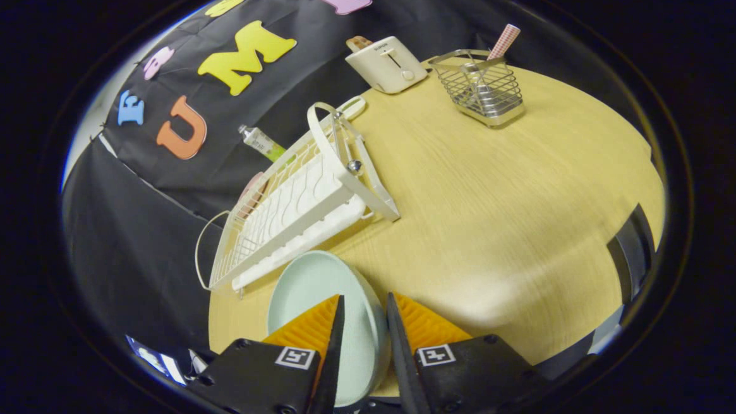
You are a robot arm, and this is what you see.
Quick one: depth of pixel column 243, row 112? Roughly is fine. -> Approximately 61 cm
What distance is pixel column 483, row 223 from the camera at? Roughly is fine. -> Approximately 15 cm
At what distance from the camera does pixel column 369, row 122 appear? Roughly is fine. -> Approximately 40 cm
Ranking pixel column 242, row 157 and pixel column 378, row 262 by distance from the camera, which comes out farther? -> Pixel column 242, row 157
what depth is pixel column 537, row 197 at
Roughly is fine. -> Approximately 13 cm
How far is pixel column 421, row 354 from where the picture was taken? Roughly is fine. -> Approximately 6 cm
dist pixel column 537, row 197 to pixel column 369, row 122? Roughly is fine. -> Approximately 36 cm
